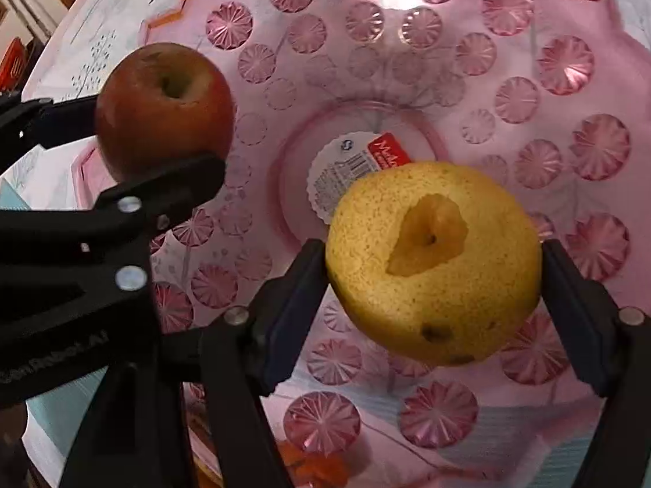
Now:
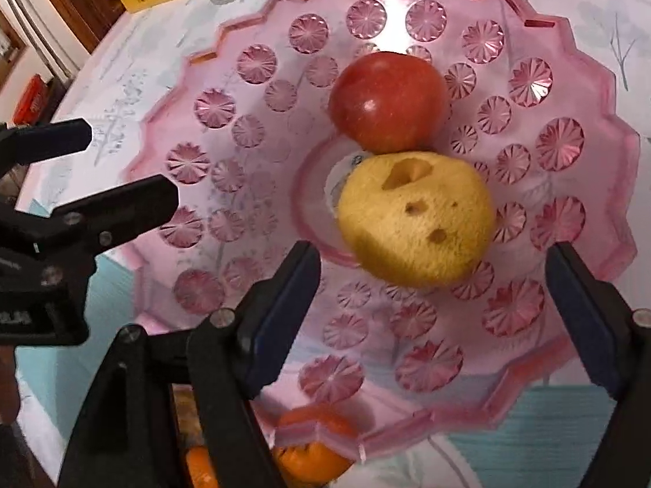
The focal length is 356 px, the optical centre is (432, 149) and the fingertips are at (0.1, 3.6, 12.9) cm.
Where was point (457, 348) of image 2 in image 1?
[471, 395]
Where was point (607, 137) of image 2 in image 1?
out of view
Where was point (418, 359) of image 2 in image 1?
[424, 404]
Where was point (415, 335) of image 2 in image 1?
[418, 374]
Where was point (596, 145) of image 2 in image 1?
[644, 154]
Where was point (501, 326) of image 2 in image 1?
[524, 372]
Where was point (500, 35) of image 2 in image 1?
[529, 3]
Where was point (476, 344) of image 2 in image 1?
[494, 391]
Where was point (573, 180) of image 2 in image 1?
[613, 194]
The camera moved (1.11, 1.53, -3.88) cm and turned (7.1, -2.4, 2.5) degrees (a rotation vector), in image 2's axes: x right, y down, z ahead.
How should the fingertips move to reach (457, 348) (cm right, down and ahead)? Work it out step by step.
Match in image 1: (471, 395)
Lens distortion: too large to triangulate
Estimated depth ≈ 12.5 cm
Right of the camera ≈ 1.0 cm
Down from the camera ≈ 7.9 cm
Offset = (right, down, depth) − fingertips = (1.0, 7.9, 12.5) − (0.1, 3.6, 12.9) = (0.9, 4.3, -0.4) cm
Would the fingertips close on that exact spot? no
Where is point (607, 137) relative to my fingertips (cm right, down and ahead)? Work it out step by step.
Match in image 1: out of view, so can't triangulate
Estimated depth ≈ 15.3 cm
Right of the camera ≈ 8.2 cm
Down from the camera ≈ -0.6 cm
Offset = (right, down, depth) − fingertips = (8.2, -0.6, 15.3) − (0.1, 3.6, 12.9) = (8.1, -4.2, 2.4) cm
Would the fingertips close on that exact spot? no
